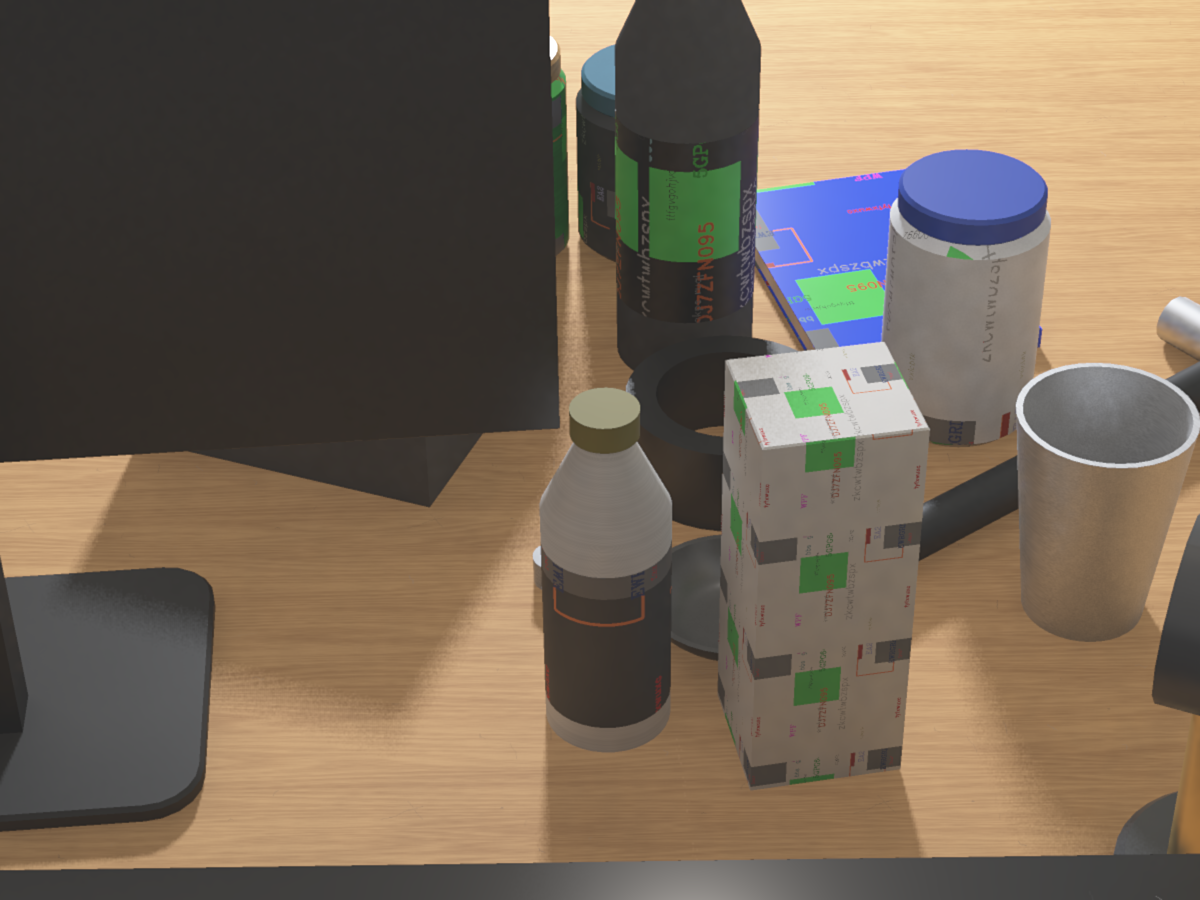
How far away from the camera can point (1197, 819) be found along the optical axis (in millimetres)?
954

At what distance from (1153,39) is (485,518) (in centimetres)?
68.7

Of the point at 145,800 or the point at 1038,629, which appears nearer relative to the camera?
the point at 145,800

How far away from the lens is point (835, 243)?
1425mm

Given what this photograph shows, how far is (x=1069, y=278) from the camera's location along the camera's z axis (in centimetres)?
141.6

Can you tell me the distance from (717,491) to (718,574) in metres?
0.048

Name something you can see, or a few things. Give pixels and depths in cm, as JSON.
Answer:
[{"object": "cup", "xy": [1097, 506], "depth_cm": 109.5}, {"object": "jar", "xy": [966, 289], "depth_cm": 121.8}]

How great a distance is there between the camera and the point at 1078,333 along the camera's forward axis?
1.369 metres

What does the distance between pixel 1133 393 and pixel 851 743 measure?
0.223m

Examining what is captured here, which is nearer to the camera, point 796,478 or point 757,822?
point 796,478

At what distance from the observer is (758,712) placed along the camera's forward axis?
1048 millimetres

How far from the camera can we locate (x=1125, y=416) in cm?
115.1

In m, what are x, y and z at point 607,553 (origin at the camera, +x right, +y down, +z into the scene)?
(0.003, 0.044, 1.029)

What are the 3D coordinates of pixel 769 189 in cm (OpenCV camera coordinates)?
(10.3, -15.9, 147.7)

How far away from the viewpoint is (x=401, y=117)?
0.961 meters

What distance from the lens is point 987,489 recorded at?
121.2 centimetres

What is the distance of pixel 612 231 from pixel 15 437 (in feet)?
1.563

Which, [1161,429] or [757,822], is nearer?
[757,822]
